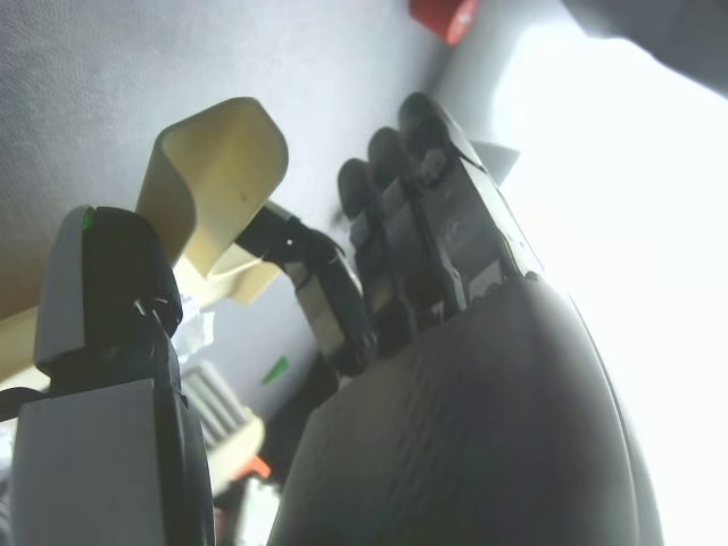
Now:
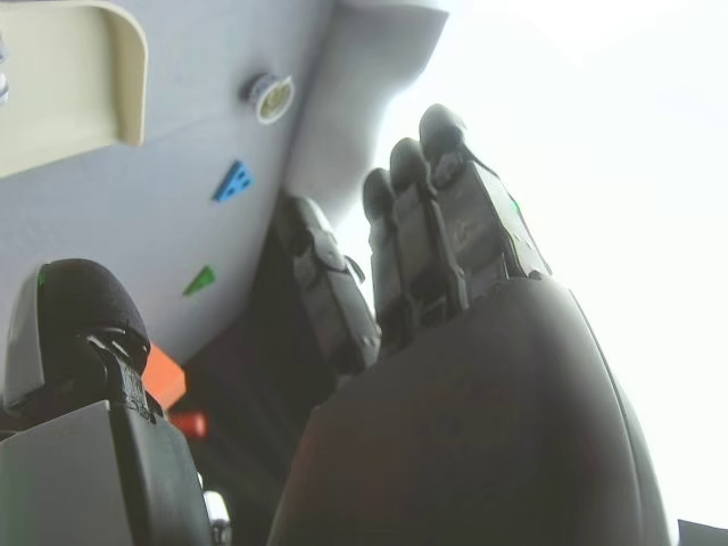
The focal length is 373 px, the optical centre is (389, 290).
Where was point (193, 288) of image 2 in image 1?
[270, 376]
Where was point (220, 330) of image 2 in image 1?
[281, 408]
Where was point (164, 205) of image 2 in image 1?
[262, 317]
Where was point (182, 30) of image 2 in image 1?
[302, 190]
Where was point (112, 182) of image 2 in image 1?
[229, 310]
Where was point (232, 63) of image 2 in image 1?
[332, 202]
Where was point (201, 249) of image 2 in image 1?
[282, 344]
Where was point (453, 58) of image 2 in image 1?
[523, 181]
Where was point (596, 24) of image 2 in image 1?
[666, 155]
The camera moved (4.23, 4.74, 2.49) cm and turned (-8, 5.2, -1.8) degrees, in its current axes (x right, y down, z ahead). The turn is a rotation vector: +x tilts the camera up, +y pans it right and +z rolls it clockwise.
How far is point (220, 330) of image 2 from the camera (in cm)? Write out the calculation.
Match in image 1: (281, 408)
Lens distortion: small
Without the rotation = (281, 408) rotated by (8, -5.2, 1.8) degrees = (245, 352)
Shift in x = 245 - 220 = 25 px
Pixels from centre = 245 - 389 = -144 px
Depth = (focal length * move right - pixels from centre * move ahead) / shift = (373 * 4.23 - (-144) * 2.49) / 25 = (1577.79 - (-358.56)) / 25 = 1936.35 / 25 = 77.5 cm
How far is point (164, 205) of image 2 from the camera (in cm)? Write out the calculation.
Match in image 1: (262, 317)
Lens distortion: small
Without the rotation = (262, 317) rotated by (8, -5.2, 1.8) degrees = (223, 260)
Shift in x = 223 - 164 = 59 px
Pixels from centre = 223 - 389 = -166 px
Depth = (focal length * move right - pixels from centre * move ahead) / shift = (373 * 4.23 - (-166) * 2.49) / 59 = (1577.79 - (-413.34)) / 59 = 1991.13 / 59 = 33.7 cm
